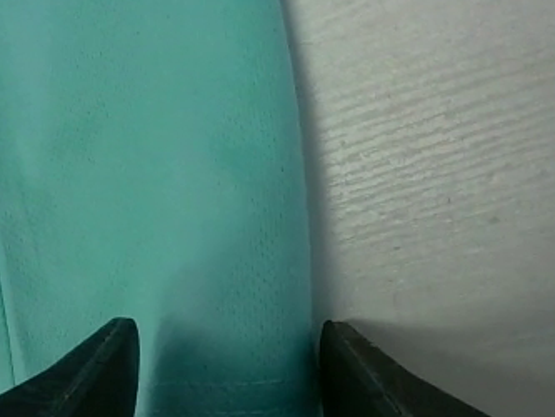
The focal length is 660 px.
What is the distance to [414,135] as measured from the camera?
14.0cm

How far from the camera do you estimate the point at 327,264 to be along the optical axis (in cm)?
14.7

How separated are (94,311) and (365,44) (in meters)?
0.09

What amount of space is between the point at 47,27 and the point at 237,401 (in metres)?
0.11

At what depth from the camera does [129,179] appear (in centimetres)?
16.2

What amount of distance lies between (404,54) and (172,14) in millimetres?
55

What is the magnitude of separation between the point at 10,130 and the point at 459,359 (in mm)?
129

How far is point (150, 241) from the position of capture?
15.9cm

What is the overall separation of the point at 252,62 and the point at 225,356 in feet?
0.22

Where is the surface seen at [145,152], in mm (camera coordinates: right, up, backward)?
(-32, 14, -160)

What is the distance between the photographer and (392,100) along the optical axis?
0.463 ft

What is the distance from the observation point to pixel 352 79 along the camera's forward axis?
0.14 meters

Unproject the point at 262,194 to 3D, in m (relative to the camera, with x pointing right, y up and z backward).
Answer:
(-0.004, 0.003, -0.147)

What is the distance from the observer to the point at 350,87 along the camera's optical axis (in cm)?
14.5

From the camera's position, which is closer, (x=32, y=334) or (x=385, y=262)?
(x=385, y=262)

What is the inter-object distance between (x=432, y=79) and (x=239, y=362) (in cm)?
7.4

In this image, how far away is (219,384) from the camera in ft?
0.49

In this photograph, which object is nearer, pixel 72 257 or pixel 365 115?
pixel 365 115

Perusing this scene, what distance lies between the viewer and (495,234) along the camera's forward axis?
0.439 feet

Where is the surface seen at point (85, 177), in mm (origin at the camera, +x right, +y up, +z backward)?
(-50, 8, -168)

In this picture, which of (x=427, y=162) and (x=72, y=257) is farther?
(x=72, y=257)
